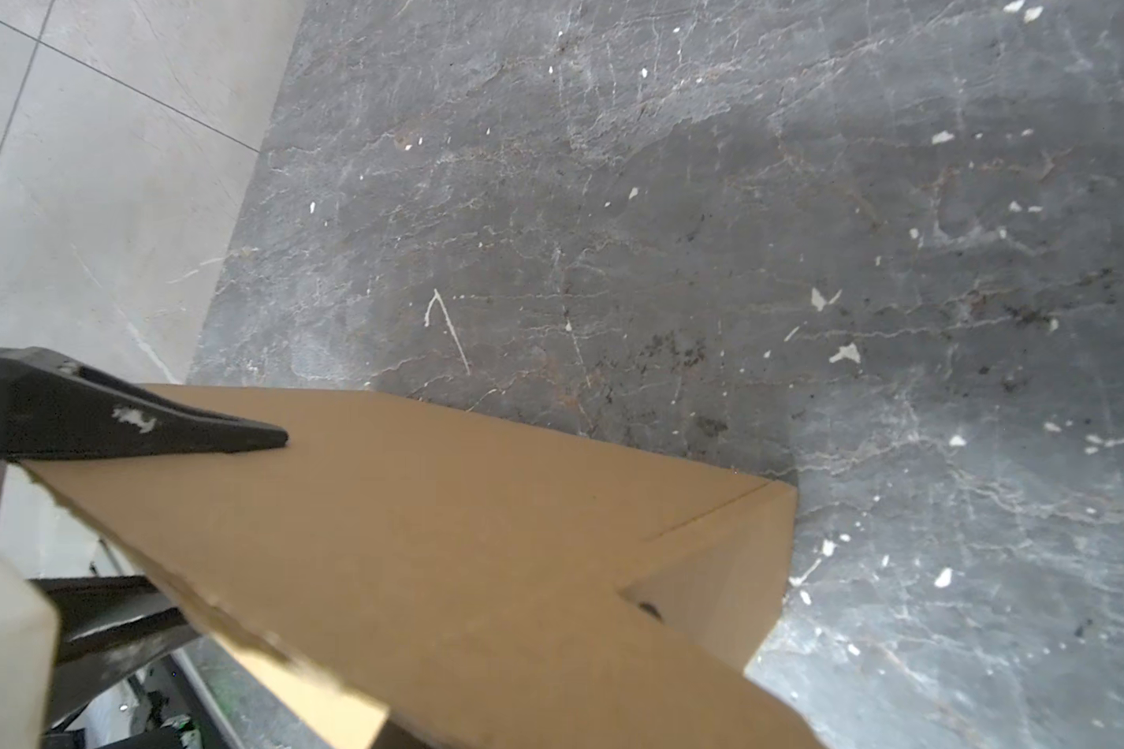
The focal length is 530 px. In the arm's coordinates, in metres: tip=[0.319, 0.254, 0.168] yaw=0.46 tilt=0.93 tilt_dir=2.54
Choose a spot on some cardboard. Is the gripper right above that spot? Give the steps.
Cardboard: pixel (463, 624)
Going straight down, the gripper lands at: (760, 555)
Gap right in the image ≈ -0.001 m
Gap up in the image ≈ 0.004 m
Image right, in the arm's axes = (cos(yaw), sin(yaw)) = (cos(0.46), sin(0.46)) = (0.896, 0.444)
Image up, in the arm's axes = (-sin(yaw), cos(yaw)) = (-0.444, 0.896)
Move = gap right × image right + gap up × image up = -0.001 × (0.896, 0.444) + 0.004 × (-0.444, 0.896) = (-0.003, 0.003) m
New position = tip + move = (0.319, 0.254) + (-0.003, 0.003) = (0.316, 0.257) m
Distance to move = √((-0.003)² + 0.003²) = 0.004 m
Lined up (within 0.02 m)? 0.004 < 0.02, so yes
